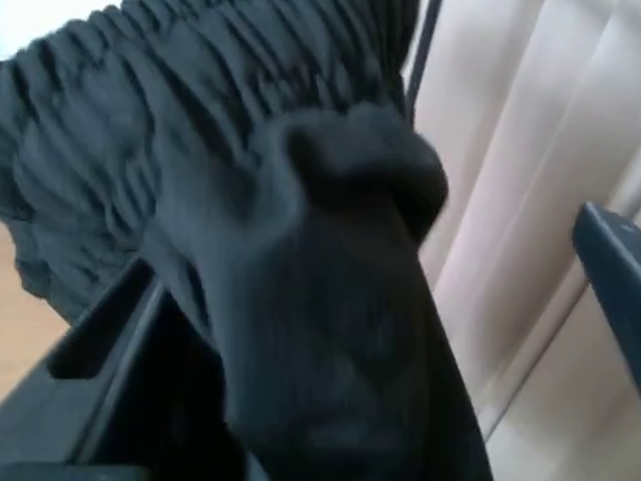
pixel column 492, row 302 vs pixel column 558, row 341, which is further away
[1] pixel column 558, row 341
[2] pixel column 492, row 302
2
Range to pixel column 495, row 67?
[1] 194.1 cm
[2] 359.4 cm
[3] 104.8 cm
3
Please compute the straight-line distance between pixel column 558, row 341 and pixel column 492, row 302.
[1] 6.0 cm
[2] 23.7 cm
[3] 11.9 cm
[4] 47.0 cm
2
